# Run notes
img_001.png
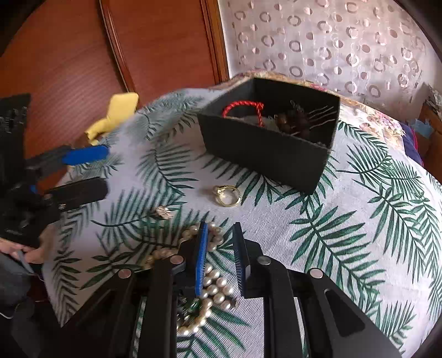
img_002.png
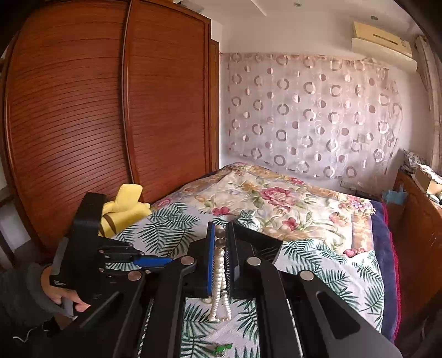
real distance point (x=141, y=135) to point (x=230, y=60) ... 1817 millimetres.
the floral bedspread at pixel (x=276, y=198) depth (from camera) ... 1120 millimetres.
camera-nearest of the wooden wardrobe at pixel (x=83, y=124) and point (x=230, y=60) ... The wooden wardrobe at pixel (x=83, y=124).
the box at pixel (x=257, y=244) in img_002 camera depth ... 348 millimetres.
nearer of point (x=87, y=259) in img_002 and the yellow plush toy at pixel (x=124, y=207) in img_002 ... Point (x=87, y=259) in img_002.
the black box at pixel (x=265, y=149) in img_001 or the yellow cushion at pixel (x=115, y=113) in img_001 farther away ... The yellow cushion.
